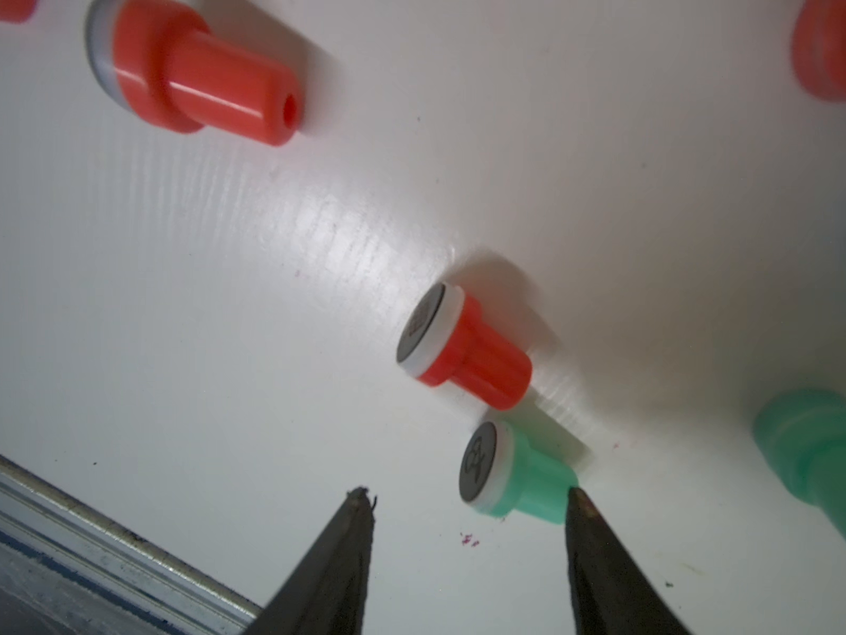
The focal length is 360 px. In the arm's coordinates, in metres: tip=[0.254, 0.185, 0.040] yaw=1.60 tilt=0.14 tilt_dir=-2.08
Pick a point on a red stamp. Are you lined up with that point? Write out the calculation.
Red stamp: at (466, 350)
Going straight down, the gripper lands at: (475, 468)
Error right in the image ≈ -0.003 m
Error up in the image ≈ 0.038 m
Image right, in the arm's axes = (cos(yaw), sin(yaw)) = (cos(1.60), sin(1.60)) = (-0.029, 1.000)
Image up, in the arm's axes = (-sin(yaw), cos(yaw)) = (-1.000, -0.029)
Move = error right * image right + error up * image up = -0.003 * (-0.029, 1.000) + 0.038 * (-1.000, -0.029) = (-0.038, -0.004) m
Target = tip + move = (0.254, 0.185) + (-0.038, -0.004) = (0.216, 0.181) m
Distance to move = sqrt((-0.038)^2 + (-0.004)^2) = 0.038 m
Lined up (within 0.02 m)? 0.038 >= 0.02, so no
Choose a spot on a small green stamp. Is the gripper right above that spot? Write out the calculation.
Small green stamp: at (518, 472)
Going straight down, the gripper lands at: (475, 468)
Error right in the image ≈ 0.013 m
Error up in the image ≈ 0.002 m
Image right, in the arm's axes = (cos(yaw), sin(yaw)) = (cos(1.60), sin(1.60)) = (-0.029, 1.000)
Image up, in the arm's axes = (-sin(yaw), cos(yaw)) = (-1.000, -0.029)
Move = error right * image right + error up * image up = 0.013 * (-0.029, 1.000) + 0.002 * (-1.000, -0.029) = (-0.002, 0.013) m
Target = tip + move = (0.254, 0.185) + (-0.002, 0.013) = (0.252, 0.198) m
Distance to move = sqrt((-0.002)^2 + 0.013^2) = 0.013 m
Lined up (within 0.02 m)? 0.013 < 0.02, so yes
